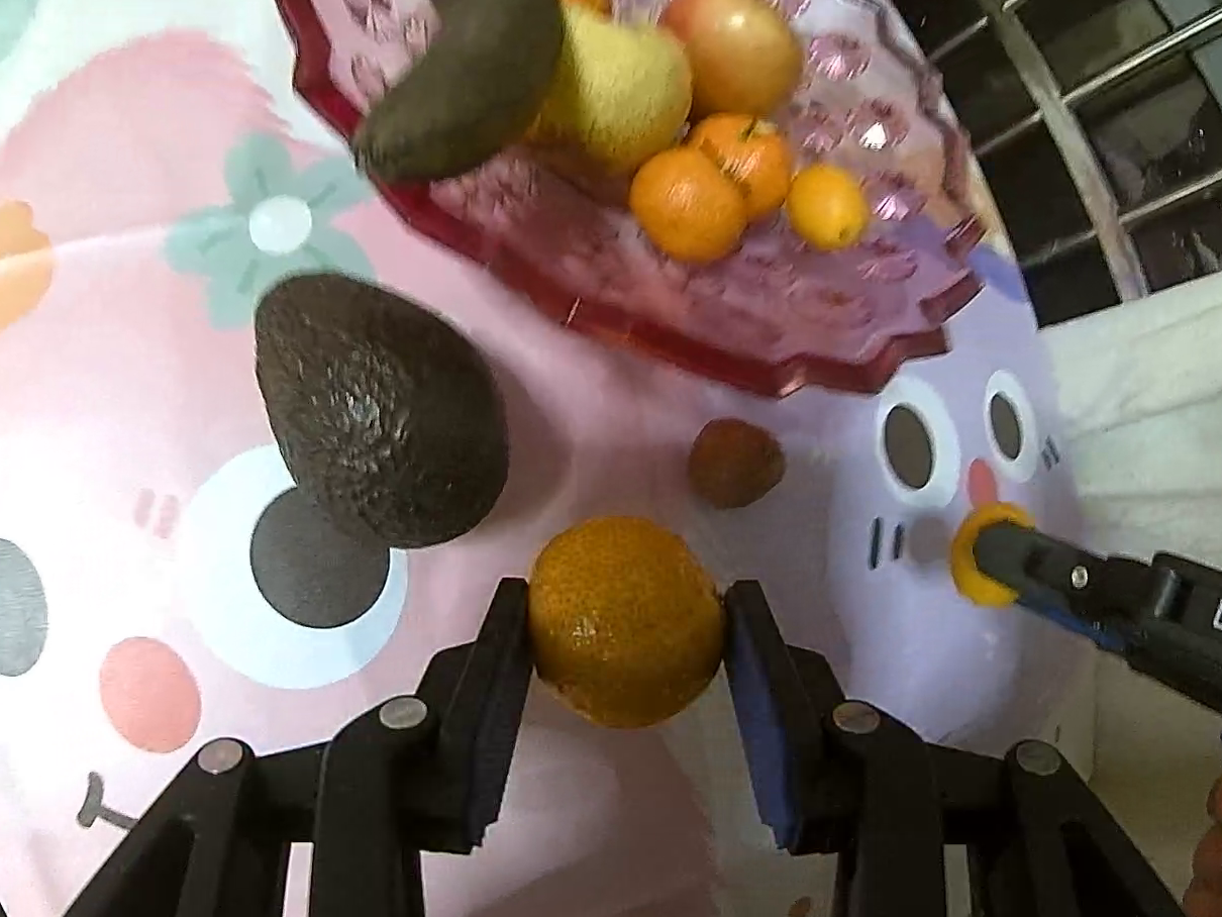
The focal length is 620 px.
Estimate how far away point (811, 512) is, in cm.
23.3
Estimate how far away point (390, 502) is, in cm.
12.9
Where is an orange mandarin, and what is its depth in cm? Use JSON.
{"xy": [624, 617], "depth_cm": 9.9}
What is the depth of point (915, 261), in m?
0.209
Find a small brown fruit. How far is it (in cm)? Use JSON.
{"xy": [735, 463], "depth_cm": 19.4}
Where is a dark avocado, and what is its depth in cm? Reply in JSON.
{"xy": [380, 410], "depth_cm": 12.5}
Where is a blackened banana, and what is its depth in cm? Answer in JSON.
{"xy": [461, 62], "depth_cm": 10.8}
